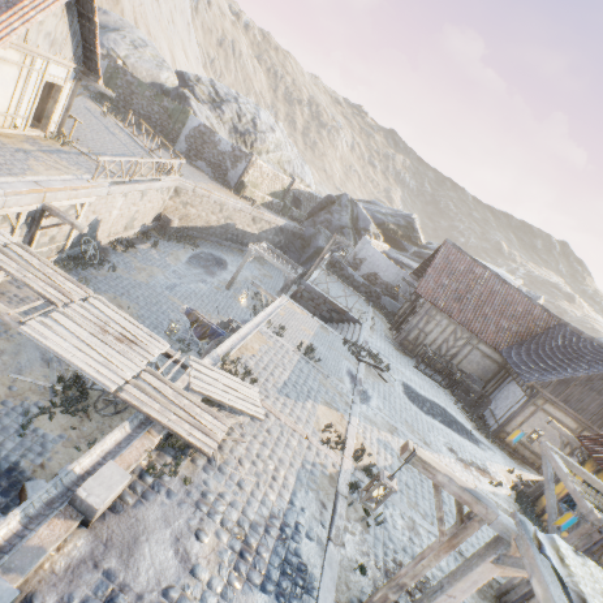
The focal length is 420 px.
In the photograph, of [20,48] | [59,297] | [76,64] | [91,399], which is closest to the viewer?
[59,297]

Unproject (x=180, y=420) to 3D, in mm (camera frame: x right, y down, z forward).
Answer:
(-2270, 2227, 7530)

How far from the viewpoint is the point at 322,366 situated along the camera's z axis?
14593 mm

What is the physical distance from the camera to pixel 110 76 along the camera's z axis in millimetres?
31687

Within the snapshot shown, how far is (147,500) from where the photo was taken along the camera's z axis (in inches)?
237

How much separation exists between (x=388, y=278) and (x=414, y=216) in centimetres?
1799

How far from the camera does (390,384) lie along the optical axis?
17.2m

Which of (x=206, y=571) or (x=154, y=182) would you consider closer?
(x=206, y=571)

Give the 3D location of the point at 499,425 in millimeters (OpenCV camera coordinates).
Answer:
(8987, 5703, 19326)

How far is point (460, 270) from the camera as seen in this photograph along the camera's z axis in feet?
78.6

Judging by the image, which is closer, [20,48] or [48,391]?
[48,391]

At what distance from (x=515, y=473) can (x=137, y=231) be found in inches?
866

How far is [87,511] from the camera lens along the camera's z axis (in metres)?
5.06

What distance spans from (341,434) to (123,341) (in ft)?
20.7

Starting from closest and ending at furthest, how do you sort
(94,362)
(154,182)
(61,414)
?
(94,362) < (61,414) < (154,182)

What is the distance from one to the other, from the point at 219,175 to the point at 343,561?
30916 millimetres

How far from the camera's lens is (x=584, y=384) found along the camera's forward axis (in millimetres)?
18176

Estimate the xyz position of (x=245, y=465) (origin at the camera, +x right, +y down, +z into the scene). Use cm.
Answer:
(-111, 325, 797)

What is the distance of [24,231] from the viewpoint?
1300 cm

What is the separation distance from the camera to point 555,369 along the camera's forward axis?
1872cm

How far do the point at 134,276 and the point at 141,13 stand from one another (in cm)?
5554

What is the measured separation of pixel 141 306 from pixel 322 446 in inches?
418

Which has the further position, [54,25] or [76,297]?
[54,25]
